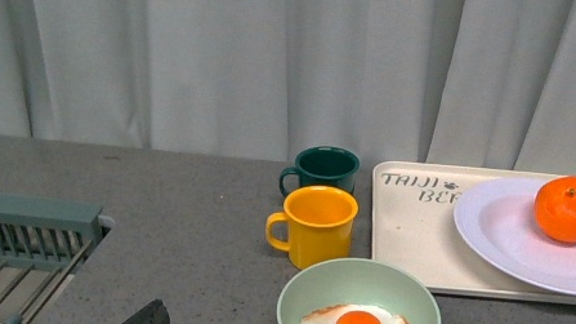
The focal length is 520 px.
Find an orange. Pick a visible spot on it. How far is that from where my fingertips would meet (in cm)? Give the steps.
Where the fingertips would meet: at (385, 319), depth ≈ 10.2 cm
Orange: at (570, 205), depth ≈ 57.4 cm
Forward = object depth - fingertip depth = 57.4 - 10.2 = 47.2 cm
Right of the fingertips ≈ 25.5 cm
Down from the fingertips ≈ -4.1 cm
Total distance = √(forward² + right² + down²) = √(47.2² + 25.5² + (-4.1)²) = 53.8 cm
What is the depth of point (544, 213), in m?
0.595
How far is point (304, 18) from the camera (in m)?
0.656
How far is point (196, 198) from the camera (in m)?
0.667
